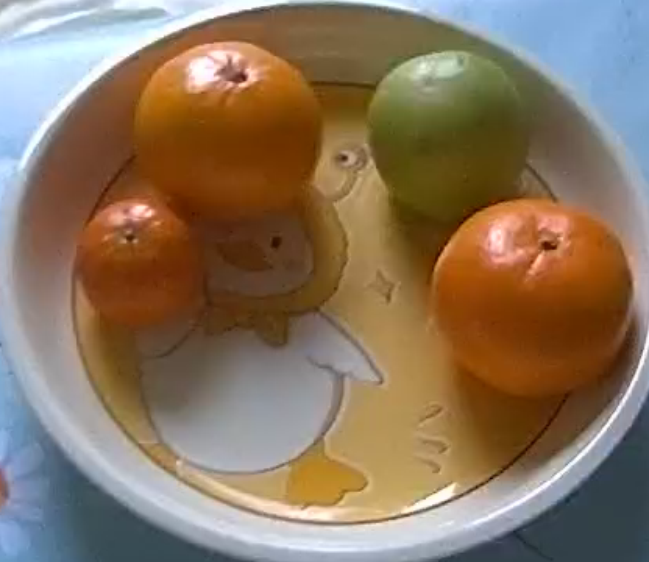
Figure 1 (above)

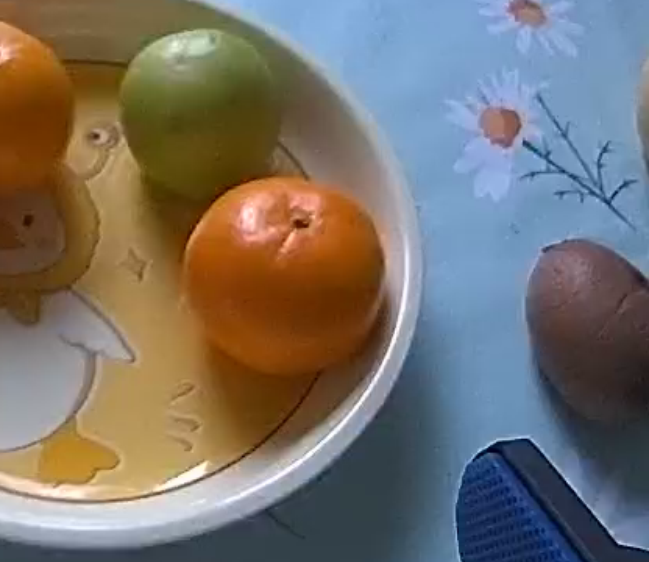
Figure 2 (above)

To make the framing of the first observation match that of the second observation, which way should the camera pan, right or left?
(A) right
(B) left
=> A
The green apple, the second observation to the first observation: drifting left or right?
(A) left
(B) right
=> B
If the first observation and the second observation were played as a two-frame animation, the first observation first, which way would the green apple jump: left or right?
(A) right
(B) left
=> B
